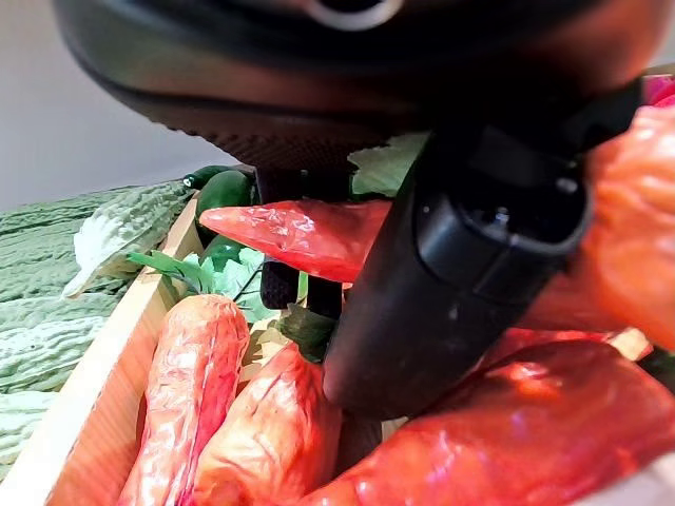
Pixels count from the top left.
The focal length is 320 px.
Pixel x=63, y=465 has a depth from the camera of 0.084 metres.
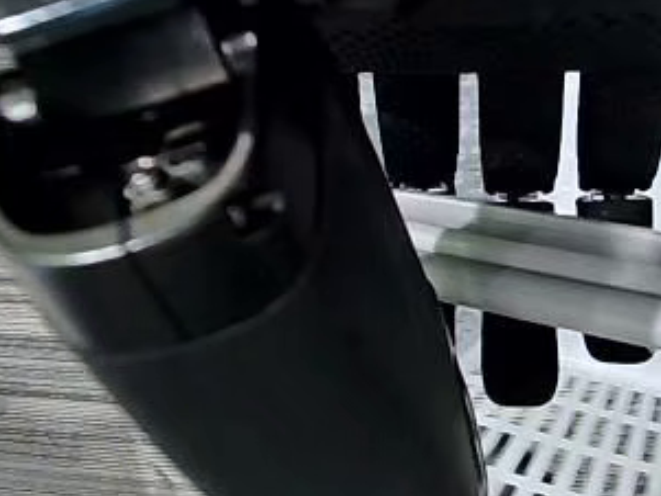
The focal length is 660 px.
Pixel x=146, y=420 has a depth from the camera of 0.065 metres.
